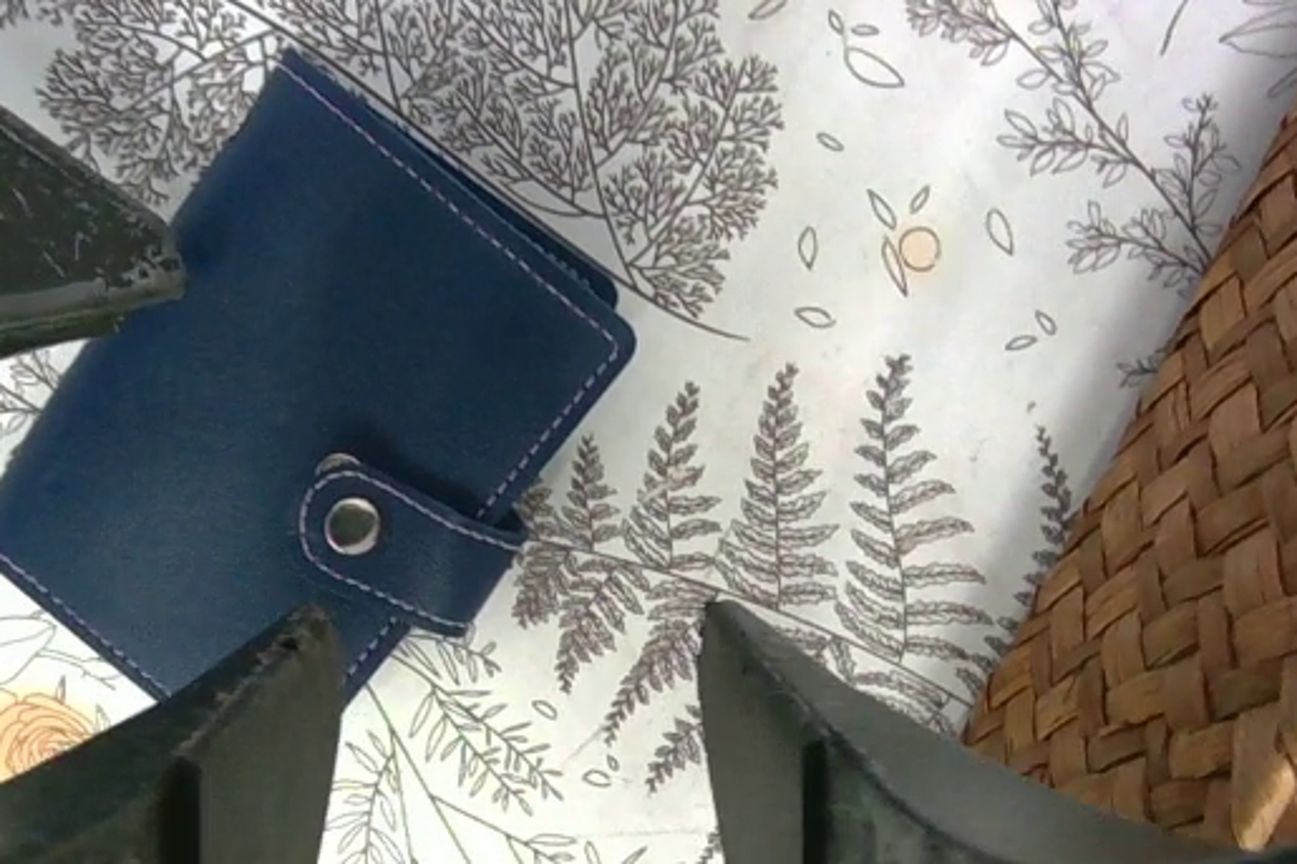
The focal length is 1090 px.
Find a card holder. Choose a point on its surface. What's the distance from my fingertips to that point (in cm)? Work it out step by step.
Where the fingertips would meet: at (518, 628), depth ≈ 14.9 cm
Card holder: at (280, 457), depth ≈ 18.4 cm
Ahead = object depth - fingertip depth = 18.4 - 14.9 = 3.5 cm
Right of the fingertips ≈ -4.0 cm
Down from the fingertips ≈ -2.5 cm
Distance = √(ahead² + right² + down²) = √(3.5² + (-4.0)² + (-2.5)²) = 5.9 cm
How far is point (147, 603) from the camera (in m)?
0.190
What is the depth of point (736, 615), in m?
0.136
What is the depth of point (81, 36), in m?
0.197
